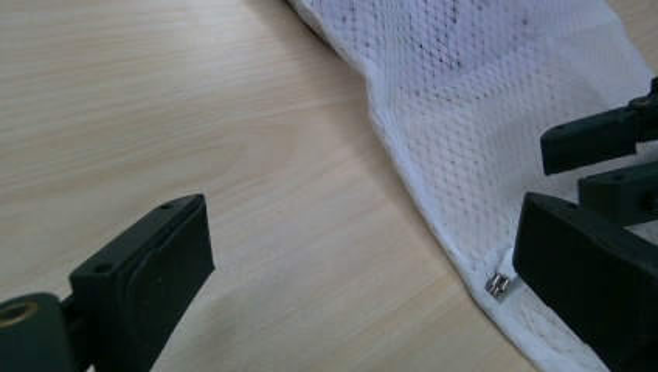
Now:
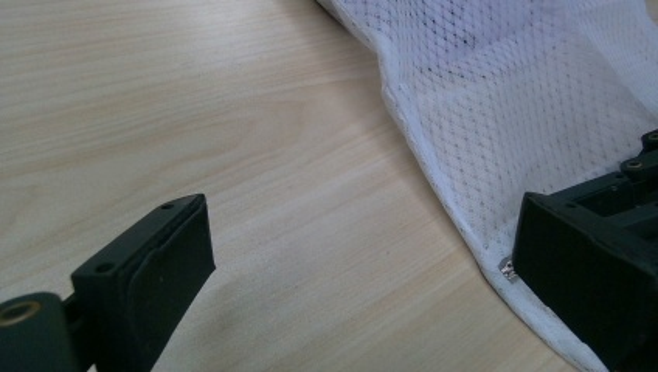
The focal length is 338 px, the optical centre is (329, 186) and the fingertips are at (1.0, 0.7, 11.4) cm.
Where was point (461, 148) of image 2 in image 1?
[449, 171]
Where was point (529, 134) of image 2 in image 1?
[516, 157]
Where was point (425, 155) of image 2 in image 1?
[412, 179]
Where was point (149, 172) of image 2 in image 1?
[138, 199]
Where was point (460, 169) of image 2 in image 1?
[447, 192]
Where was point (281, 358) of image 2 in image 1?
out of view
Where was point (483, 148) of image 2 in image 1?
[469, 171]
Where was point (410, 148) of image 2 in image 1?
[397, 171]
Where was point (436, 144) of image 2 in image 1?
[424, 167]
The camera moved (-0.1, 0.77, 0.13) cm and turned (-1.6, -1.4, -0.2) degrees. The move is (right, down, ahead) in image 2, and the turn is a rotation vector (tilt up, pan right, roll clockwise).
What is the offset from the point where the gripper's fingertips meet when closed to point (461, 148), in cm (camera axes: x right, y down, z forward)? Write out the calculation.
Match in image 1: (449, 171)
Lens distortion: small
Without the rotation = (449, 171) rotated by (1.6, 1.4, 0.2) degrees = (459, 162)
Parallax in y = 162 − 148 = 14 px
Pixels from centre = 162 − 186 = -24 px
Depth = (focal length × move down − pixels from centre × move ahead) ÷ parallax = (338 × 0.77 − (-24) × 0.13) ÷ 14 = (260.26 − (-3.12)) ÷ 14 = 263.38 ÷ 14 = 18.8 cm
Right of the camera = (x − centre x) × depth ÷ focal length = (461 − 329) × 18.8 ÷ 338 = 7.3 cm
Down from the camera = (y − centre y) × depth ÷ focal length = (148 − 186) × 18.8 ÷ 338 = -2.1 cm
From the fingertips = (right, down, depth) − fingertips = (7.3, -2.1, 18.8) − (1.0, 0.7, 11.4) = (6.3, -2.8, 7.4) cm
If I closed now, would that point be between the fingertips? no
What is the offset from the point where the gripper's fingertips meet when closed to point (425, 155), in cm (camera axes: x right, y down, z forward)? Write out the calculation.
Match in image 1: (412, 179)
Lens distortion: small
Without the rotation = (412, 179) rotated by (1.6, 1.4, 0.2) degrees = (421, 170)
Parallax in y = 170 − 155 = 15 px
Pixels from centre = 170 − 186 = -16 px
Depth = (focal length × move down − pixels from centre × move ahead) ÷ parallax = (338 × 0.77 − (-16) × 0.13) ÷ 15 = (260.26 − (-2.08)) ÷ 15 = 262.34 ÷ 15 = 17.5 cm
Right of the camera = (x − centre x) × depth ÷ focal length = (425 − 329) × 17.5 ÷ 338 = 5.0 cm
Down from the camera = (y − centre y) × depth ÷ focal length = (155 − 186) × 17.5 ÷ 338 = -1.6 cm
From the fingertips = (right, down, depth) − fingertips = (5.0, -1.6, 17.5) − (1.0, 0.7, 11.4) = (4.0, -2.3, 6.1) cm
If I closed now, would that point be between the fingertips? no
